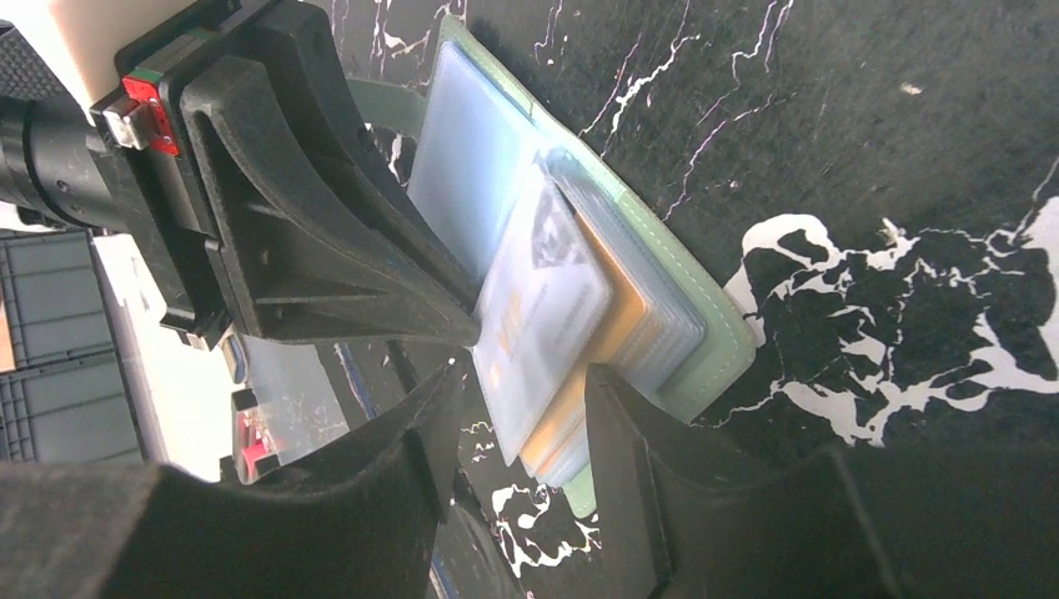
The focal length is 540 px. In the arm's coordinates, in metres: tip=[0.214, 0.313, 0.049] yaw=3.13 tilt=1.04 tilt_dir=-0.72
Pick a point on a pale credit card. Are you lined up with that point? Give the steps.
Pale credit card: pixel (546, 290)
Spot straight below the gripper: (560, 362)
Offset right in the image ≈ -0.008 m
Offset up in the image ≈ 0.020 m
Image right, in the arm's axes = (cos(yaw), sin(yaw)) = (cos(3.13), sin(3.13)) = (-1.000, 0.012)
Image up, in the arm's axes = (-sin(yaw), cos(yaw)) = (-0.012, -1.000)
Move = offset right × image right + offset up × image up = -0.008 × (-1.000, 0.012) + 0.020 × (-0.012, -1.000) = (0.008, -0.020) m
Target = tip + move = (0.214, 0.313) + (0.008, -0.020) = (0.222, 0.293) m
Length of the move = √(0.008² + (-0.020)²) = 0.022 m
Lined up (within 0.02 m)? 0.022 ≥ 0.02, so no
